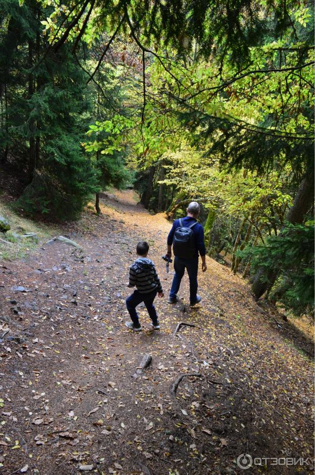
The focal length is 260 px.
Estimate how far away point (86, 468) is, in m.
2.525
